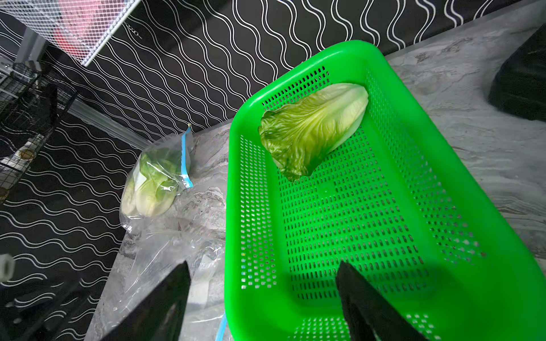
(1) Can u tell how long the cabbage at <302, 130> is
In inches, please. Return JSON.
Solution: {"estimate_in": 6.0}
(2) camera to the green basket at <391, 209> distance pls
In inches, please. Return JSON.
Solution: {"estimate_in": 9.8}
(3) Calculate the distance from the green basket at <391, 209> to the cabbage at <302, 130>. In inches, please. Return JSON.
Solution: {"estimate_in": 6.0}
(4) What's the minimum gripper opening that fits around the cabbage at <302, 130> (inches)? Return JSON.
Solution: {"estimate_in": 3.3}
